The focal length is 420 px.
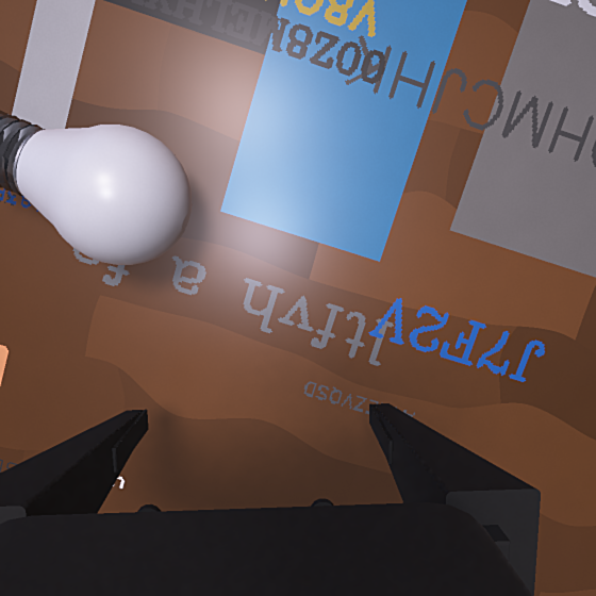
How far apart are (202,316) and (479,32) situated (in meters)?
0.164

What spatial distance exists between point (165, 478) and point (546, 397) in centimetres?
17.7

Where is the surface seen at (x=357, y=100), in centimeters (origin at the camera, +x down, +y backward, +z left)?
(-8.2, -17.4, -2.4)

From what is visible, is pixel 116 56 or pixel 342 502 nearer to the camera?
pixel 116 56

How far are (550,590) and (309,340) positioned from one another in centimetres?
17.0

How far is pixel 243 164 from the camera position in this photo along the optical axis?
0.176 m

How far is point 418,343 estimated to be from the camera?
0.613 feet

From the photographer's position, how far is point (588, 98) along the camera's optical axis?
175mm

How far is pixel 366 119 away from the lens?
0.175m

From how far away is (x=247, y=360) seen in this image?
186 mm

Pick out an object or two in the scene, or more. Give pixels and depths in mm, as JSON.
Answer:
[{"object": "bulb", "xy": [99, 186], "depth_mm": 129}]

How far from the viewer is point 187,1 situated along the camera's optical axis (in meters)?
0.168

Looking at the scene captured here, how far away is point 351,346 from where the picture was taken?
0.186 m

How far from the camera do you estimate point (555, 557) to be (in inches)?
7.91

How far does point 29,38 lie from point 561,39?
21.6cm

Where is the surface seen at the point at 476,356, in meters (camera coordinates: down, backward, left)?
(0.026, -0.188, -0.080)
